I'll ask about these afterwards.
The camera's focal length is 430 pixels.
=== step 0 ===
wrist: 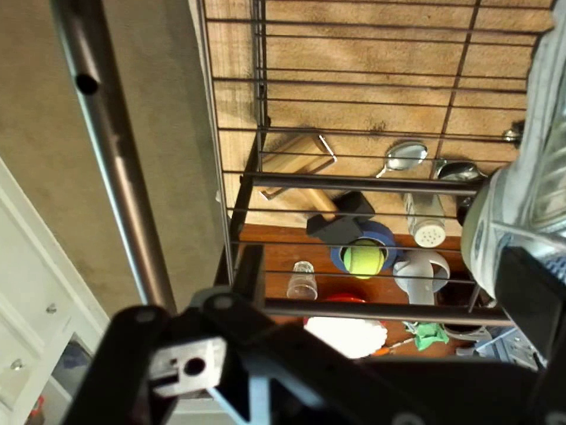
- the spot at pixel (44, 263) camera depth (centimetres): 178.2
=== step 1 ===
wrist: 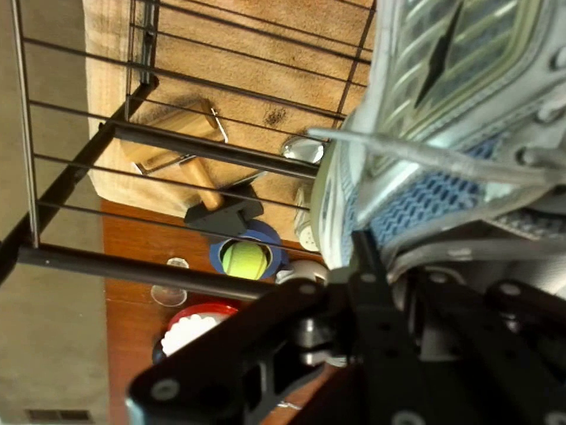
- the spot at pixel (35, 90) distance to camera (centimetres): 129.5
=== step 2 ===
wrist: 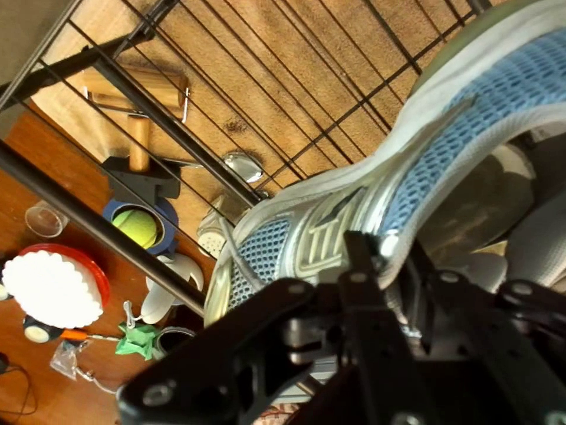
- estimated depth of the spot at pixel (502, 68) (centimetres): 14.6
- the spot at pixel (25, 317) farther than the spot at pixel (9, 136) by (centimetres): 12.5
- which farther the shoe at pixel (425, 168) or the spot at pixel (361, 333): shoe at pixel (425, 168)
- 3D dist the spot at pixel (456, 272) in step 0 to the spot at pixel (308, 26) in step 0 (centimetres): 47.6
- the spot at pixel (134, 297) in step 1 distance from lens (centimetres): 73.1
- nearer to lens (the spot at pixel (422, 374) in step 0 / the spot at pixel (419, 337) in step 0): spot at pixel (422, 374) in step 0
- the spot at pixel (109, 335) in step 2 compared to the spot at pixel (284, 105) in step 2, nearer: spot at pixel (284, 105) in step 2
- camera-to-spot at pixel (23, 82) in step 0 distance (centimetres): 141.3
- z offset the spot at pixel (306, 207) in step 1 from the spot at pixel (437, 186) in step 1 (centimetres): 41.4
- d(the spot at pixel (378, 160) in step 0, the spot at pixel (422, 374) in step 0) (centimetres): 53.7
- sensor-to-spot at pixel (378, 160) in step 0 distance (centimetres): 60.5
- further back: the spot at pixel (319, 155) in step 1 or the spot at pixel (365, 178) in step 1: spot at pixel (319, 155) in step 1
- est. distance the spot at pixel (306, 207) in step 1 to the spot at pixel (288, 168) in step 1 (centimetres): 13.0
